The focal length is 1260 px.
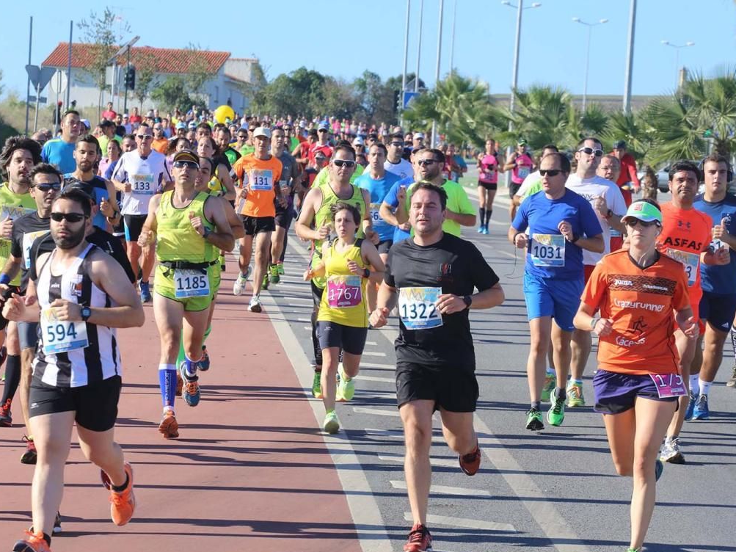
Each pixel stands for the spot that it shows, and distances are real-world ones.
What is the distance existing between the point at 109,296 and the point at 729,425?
18.7ft

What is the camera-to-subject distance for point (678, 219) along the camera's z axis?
921 centimetres

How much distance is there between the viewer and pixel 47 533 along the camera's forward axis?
227 inches

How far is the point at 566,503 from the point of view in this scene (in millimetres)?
7544

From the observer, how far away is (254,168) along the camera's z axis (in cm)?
1599

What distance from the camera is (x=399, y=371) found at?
6.89m

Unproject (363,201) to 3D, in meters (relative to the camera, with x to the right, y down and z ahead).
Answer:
(-0.04, -0.67, 11.30)

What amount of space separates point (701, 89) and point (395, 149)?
395 inches

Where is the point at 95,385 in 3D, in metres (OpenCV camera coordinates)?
(-1.34, 0.53, 6.20)

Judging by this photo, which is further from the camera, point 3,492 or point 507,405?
point 507,405

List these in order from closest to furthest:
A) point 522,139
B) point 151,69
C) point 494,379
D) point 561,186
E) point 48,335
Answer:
1. point 48,335
2. point 561,186
3. point 494,379
4. point 522,139
5. point 151,69

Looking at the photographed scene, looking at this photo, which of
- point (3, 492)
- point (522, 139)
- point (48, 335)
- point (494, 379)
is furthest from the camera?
point (522, 139)

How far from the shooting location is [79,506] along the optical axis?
715cm

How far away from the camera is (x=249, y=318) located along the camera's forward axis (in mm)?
14563

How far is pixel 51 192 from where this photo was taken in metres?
7.77

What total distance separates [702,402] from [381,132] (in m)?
35.7

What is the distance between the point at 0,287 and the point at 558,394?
14.5ft

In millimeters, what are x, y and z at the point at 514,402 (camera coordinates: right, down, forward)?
(1236, 1066, 10573)

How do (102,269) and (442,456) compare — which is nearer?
(102,269)

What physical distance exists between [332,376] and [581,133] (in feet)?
75.7

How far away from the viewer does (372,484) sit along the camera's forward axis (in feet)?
25.5

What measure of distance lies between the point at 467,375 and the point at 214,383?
448 centimetres

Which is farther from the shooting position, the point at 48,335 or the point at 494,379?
the point at 494,379
